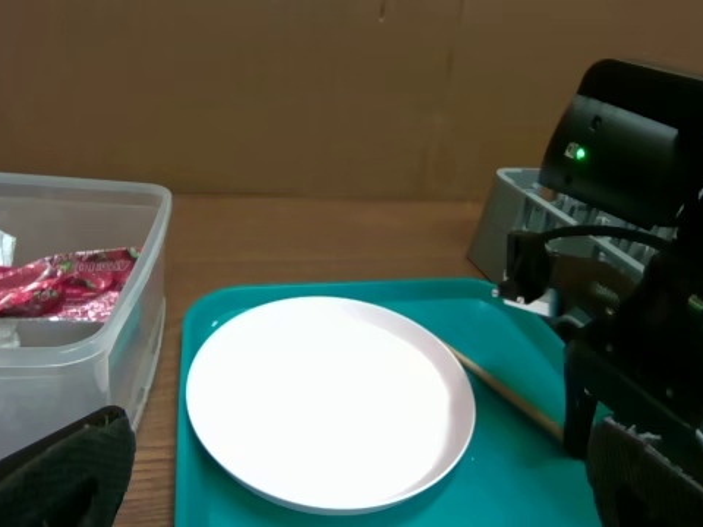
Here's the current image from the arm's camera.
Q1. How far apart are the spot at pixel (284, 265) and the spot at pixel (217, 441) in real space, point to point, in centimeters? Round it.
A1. 23 centimeters

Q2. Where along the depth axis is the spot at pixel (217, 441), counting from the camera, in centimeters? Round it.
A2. 27 centimeters

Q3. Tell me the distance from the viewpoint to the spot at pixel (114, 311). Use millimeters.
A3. 220 millimeters

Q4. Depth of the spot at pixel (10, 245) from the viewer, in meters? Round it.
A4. 0.32 meters

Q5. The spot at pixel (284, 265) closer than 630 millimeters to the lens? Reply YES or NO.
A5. YES

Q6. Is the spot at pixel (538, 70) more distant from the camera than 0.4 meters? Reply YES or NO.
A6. YES

